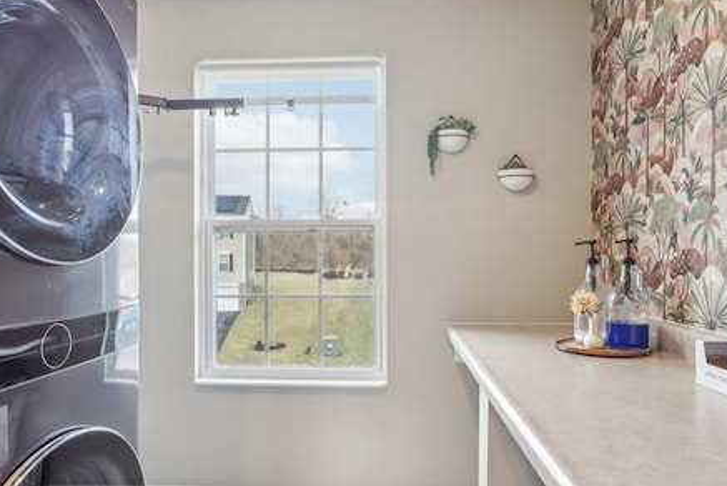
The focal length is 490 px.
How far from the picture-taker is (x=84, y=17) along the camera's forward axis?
99cm

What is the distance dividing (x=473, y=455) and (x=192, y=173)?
1.82m

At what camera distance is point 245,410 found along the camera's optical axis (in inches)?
88.4

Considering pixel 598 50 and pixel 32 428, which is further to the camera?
pixel 598 50

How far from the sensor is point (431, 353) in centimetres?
219

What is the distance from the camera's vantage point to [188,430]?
7.40ft

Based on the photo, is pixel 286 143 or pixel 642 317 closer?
pixel 642 317

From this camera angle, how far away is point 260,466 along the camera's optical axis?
222 cm

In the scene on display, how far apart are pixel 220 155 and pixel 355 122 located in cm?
67

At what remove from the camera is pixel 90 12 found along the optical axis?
1.02 meters

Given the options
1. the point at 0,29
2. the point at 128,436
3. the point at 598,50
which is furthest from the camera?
the point at 598,50

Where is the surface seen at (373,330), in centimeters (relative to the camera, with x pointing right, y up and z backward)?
(5, -42, -229)

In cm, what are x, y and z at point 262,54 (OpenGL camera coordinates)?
(-47, 87, -230)

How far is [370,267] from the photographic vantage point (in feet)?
7.60

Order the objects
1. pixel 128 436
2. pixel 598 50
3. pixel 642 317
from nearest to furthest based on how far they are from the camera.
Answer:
pixel 128 436 → pixel 642 317 → pixel 598 50

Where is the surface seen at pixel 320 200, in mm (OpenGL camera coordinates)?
(-204, 200, -2334)

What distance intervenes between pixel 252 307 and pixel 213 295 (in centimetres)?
19

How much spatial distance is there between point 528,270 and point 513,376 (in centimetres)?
107

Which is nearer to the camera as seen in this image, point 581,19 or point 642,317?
point 642,317

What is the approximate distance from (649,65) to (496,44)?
72 centimetres

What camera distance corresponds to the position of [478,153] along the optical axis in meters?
2.21

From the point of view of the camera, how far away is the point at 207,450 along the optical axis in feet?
7.36

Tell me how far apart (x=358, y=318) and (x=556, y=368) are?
3.77 ft
